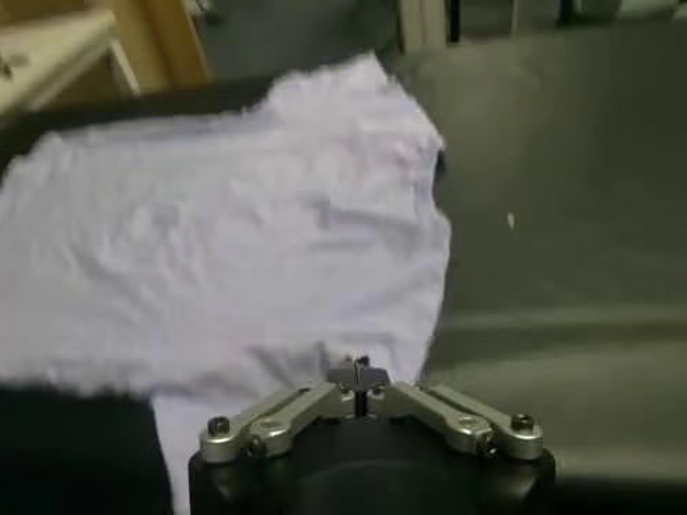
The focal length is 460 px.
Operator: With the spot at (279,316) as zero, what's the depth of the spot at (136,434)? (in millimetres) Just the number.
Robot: -49
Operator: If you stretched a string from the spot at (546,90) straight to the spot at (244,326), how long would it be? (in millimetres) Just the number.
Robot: 448
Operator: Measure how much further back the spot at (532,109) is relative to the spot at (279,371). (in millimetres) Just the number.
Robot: 201
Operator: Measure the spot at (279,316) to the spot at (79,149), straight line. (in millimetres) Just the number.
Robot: 489
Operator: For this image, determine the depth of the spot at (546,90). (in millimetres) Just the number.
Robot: 550
